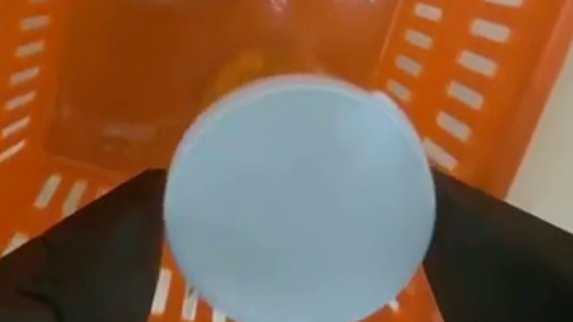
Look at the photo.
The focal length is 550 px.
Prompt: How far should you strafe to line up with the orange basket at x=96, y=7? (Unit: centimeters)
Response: 4.9cm left

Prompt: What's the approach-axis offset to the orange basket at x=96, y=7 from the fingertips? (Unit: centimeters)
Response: around 5.0cm

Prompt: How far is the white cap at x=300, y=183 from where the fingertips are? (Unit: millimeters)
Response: around 24mm

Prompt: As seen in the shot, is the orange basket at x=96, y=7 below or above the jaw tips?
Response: above

